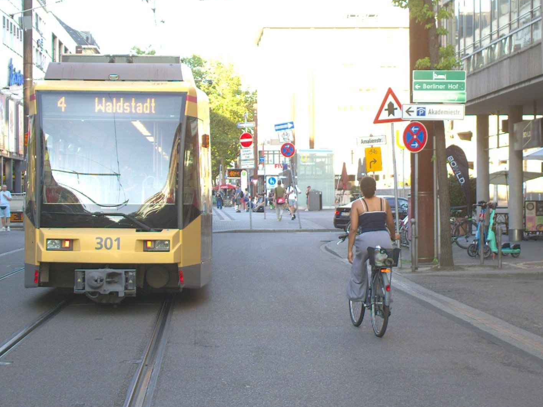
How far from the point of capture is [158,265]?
627 inches

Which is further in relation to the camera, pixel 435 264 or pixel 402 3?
pixel 435 264

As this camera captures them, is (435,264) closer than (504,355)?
No

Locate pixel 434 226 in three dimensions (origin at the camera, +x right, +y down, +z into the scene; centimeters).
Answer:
(350, 49, 2829)

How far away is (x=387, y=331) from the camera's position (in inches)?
549

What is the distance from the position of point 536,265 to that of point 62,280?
12.1 meters

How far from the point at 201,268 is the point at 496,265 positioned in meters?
11.5

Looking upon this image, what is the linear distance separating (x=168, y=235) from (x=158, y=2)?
11460mm

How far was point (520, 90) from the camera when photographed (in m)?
32.1

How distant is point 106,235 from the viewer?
1595cm

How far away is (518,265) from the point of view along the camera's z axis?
86.0 ft

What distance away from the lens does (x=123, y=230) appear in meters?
16.1

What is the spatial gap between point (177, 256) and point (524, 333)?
4210mm

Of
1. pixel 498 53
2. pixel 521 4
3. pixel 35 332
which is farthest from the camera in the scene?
pixel 498 53

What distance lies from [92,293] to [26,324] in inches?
34.2

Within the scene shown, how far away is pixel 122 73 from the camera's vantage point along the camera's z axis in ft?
56.1

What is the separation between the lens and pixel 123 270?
16.5 m

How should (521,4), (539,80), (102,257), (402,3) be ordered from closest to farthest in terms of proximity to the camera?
1. (102,257)
2. (402,3)
3. (539,80)
4. (521,4)

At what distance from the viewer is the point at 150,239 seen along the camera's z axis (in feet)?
52.3

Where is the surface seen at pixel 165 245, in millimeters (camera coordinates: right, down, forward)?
(-1296, 505, 16017)

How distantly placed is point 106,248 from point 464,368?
18.3 ft

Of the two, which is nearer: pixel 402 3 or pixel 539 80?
pixel 402 3

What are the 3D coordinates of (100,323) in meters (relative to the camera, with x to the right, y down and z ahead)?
(-2.03, 1.42, 15.60)
